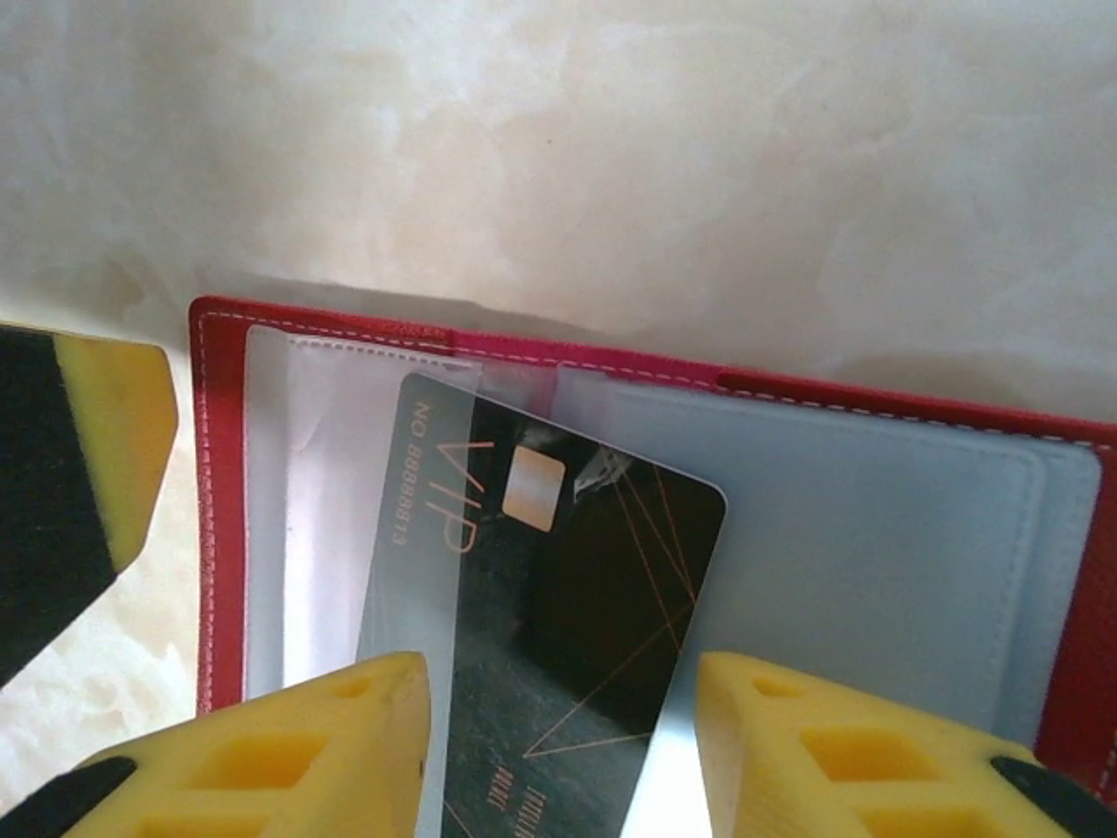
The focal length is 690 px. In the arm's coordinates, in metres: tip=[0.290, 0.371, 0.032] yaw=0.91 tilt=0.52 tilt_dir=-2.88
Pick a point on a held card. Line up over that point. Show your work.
Held card: pixel (559, 594)
Where the gripper would land: (592, 651)
Error right in the picture: about -0.005 m
Error up in the picture: about 0.009 m
Picture right, in the arm's axes = (cos(yaw), sin(yaw)) = (cos(0.91), sin(0.91)) = (0.614, 0.790)
Picture up, in the arm's axes = (-sin(yaw), cos(yaw)) = (-0.790, 0.614)
Move = error right * picture right + error up * picture up = -0.005 * (0.614, 0.790) + 0.009 * (-0.790, 0.614) = (-0.010, 0.002) m
Target = tip + move = (0.290, 0.371) + (-0.010, 0.002) = (0.280, 0.373) m
Distance to move = sqrt((-0.010)^2 + 0.002^2) = 0.010 m
Lined up before the move (within 0.02 m)? 0.010 < 0.02, so yes
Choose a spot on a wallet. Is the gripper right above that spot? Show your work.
Wallet: pixel (908, 524)
Where the gripper would land: (592, 651)
Error right in the picture: about 0.042 m
Error up in the picture: about 0.021 m
Picture right, in the arm's axes = (cos(yaw), sin(yaw)) = (cos(0.91), sin(0.91)) = (0.614, 0.790)
Picture up, in the arm's axes = (-sin(yaw), cos(yaw)) = (-0.790, 0.614)
Move = error right * picture right + error up * picture up = 0.042 * (0.614, 0.790) + 0.021 * (-0.790, 0.614) = (0.009, 0.046) m
Target = tip + move = (0.290, 0.371) + (0.009, 0.046) = (0.299, 0.417) m
Distance to move = sqrt(0.009^2 + 0.046^2) = 0.047 m
Lined up (within 0.02 m)? 0.047 >= 0.02, so no
